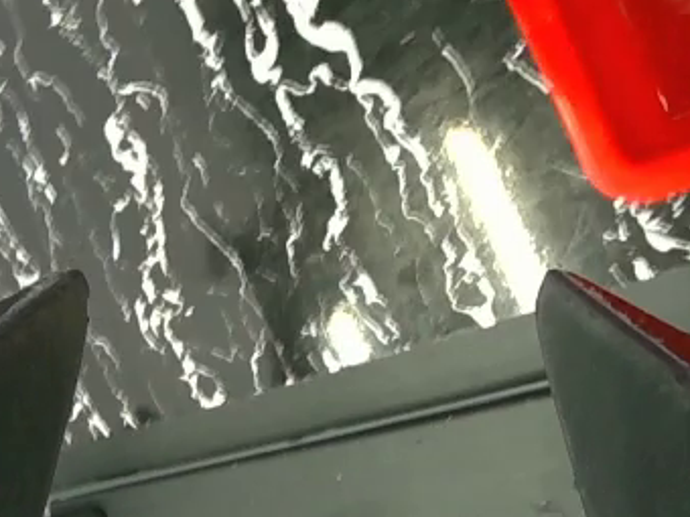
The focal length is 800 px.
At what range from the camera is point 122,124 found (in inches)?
20.04

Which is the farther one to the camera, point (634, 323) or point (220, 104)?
point (220, 104)

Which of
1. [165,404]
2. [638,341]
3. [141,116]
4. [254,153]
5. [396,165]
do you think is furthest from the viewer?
[165,404]

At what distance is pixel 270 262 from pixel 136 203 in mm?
109

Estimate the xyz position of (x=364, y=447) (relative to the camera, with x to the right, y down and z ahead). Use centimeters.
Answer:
(1.1, 11.2, 48.7)

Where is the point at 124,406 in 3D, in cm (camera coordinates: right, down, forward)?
(-16.2, 10.8, 58.9)

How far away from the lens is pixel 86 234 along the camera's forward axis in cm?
55.6

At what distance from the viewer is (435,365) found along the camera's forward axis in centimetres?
44.8

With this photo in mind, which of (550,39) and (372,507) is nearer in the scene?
(550,39)

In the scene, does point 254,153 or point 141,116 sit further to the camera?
point 141,116

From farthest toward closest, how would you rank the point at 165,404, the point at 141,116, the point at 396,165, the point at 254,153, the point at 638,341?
the point at 165,404 > the point at 141,116 > the point at 254,153 > the point at 396,165 > the point at 638,341

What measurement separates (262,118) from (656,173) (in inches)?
9.37

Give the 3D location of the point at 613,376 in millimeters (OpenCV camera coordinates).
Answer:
(38, 17, 116)

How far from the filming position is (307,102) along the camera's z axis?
0.435 m

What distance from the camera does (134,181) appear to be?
0.519 m

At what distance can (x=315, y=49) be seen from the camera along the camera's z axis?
0.423 metres

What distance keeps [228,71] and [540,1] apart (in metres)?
0.222

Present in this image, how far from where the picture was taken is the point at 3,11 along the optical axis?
53.5cm

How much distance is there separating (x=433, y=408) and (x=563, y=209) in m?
0.140

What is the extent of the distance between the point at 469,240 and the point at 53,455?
304 mm

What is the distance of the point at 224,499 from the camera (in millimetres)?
561

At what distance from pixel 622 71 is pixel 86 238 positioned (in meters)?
0.389

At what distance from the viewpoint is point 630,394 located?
0.110m
